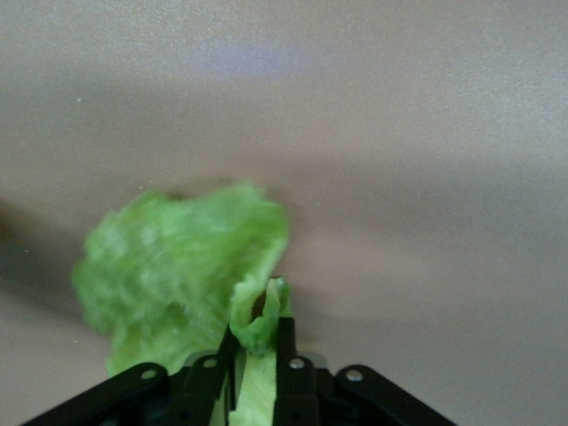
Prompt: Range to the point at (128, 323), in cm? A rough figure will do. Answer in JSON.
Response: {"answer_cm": 15}

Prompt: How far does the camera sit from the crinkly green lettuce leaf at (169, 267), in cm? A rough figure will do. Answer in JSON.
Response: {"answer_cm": 14}

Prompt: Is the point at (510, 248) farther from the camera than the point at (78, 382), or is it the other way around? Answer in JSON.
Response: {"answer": "point at (78, 382)"}

